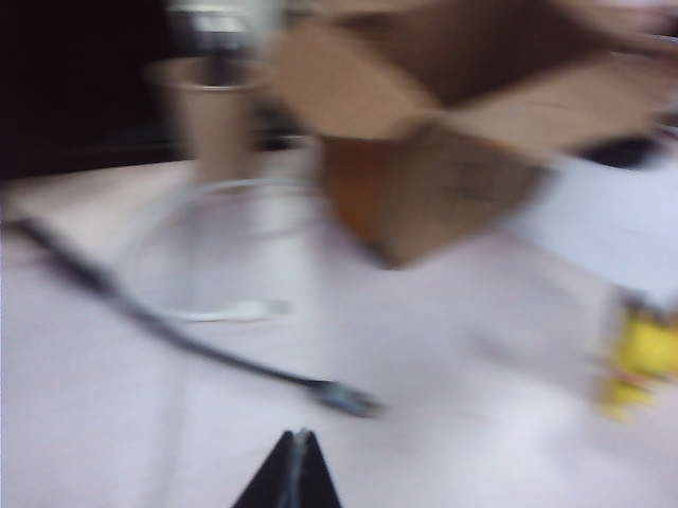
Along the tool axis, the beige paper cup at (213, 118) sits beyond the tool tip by 29 centimeters.
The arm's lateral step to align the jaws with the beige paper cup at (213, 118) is 9 centimeters left.
